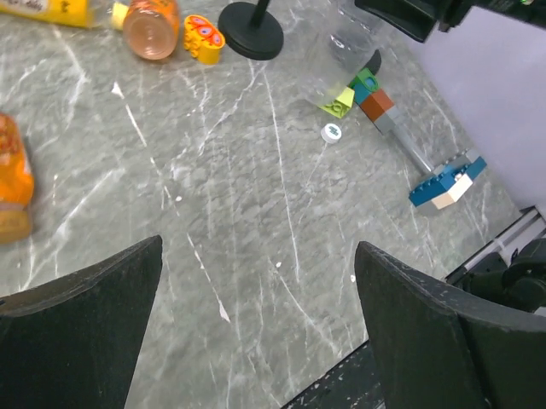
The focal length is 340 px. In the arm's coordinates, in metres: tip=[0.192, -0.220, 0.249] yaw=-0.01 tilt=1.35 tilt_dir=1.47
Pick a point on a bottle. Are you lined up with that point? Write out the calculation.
Bottle: pixel (15, 175)
Spot straight below the gripper: (177, 314)
Offset right in the image ≈ -0.167 m
Offset up in the image ≈ 0.105 m
Image right, in the arm's axes = (cos(yaw), sin(yaw)) = (cos(-0.01), sin(-0.01)) = (1.000, -0.010)
Image up, in the arm's axes = (-sin(yaw), cos(yaw)) = (0.010, 1.000)
Move = offset right · image right + offset up · image up = -0.167 · (1.000, -0.010) + 0.105 · (0.010, 1.000) = (-0.166, 0.107) m
Goal = tip + move = (0.192, -0.220) + (-0.166, 0.107) = (0.026, -0.113) m
Distance to move = √((-0.166)² + 0.107²) = 0.197 m
Lined up (within 0.02 m)? 0.197 ≥ 0.02, so no
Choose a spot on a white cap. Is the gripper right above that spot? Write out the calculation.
White cap: pixel (330, 132)
Spot straight below the gripper: (177, 314)
Offset right in the image ≈ 0.187 m
Offset up in the image ≈ 0.276 m
Image right, in the arm's axes = (cos(yaw), sin(yaw)) = (cos(-0.01), sin(-0.01)) = (1.000, -0.010)
Image up, in the arm's axes = (-sin(yaw), cos(yaw)) = (0.010, 1.000)
Move = offset right · image right + offset up · image up = 0.187 · (1.000, -0.010) + 0.276 · (0.010, 1.000) = (0.190, 0.274) m
Goal = tip + move = (0.192, -0.220) + (0.190, 0.274) = (0.382, 0.054) m
Distance to move = √(0.190² + 0.274²) = 0.333 m
Lined up (within 0.02 m)? 0.333 ≥ 0.02, so no
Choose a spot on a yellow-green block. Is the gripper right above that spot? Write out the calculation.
Yellow-green block: pixel (342, 104)
Spot straight below the gripper: (177, 314)
Offset right in the image ≈ 0.203 m
Offset up in the image ≈ 0.325 m
Image right, in the arm's axes = (cos(yaw), sin(yaw)) = (cos(-0.01), sin(-0.01)) = (1.000, -0.010)
Image up, in the arm's axes = (-sin(yaw), cos(yaw)) = (0.010, 1.000)
Move = offset right · image right + offset up · image up = 0.203 · (1.000, -0.010) + 0.325 · (0.010, 1.000) = (0.206, 0.323) m
Goal = tip + move = (0.192, -0.220) + (0.206, 0.323) = (0.398, 0.103) m
Distance to move = √(0.206² + 0.323²) = 0.383 m
Lined up (within 0.02 m)? 0.383 ≥ 0.02, so no
